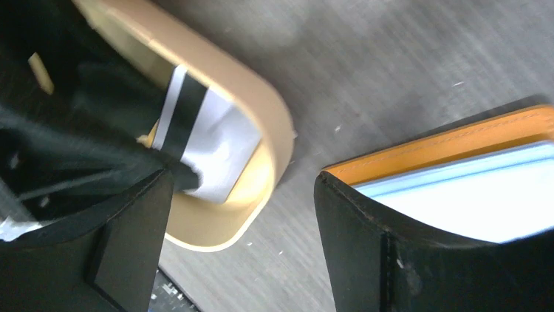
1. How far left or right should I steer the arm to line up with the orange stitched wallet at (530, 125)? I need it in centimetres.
Something like 11.6 cm to the right.
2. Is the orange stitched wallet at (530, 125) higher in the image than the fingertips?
Yes.
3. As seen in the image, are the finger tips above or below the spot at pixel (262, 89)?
In the image, the finger tips are below the spot at pixel (262, 89).
